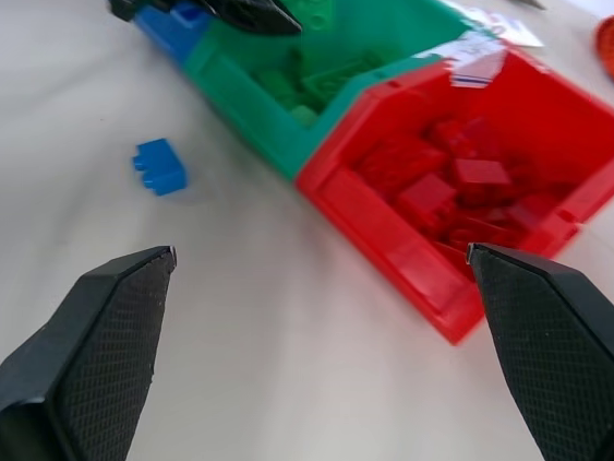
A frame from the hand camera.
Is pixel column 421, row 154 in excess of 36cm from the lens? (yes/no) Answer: No
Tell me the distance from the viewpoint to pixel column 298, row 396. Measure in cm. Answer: About 20.7cm
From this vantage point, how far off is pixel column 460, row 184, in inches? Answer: About 10.1in
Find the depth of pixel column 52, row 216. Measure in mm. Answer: About 235mm
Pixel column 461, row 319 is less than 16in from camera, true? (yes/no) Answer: Yes
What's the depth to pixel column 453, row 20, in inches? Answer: About 12.4in
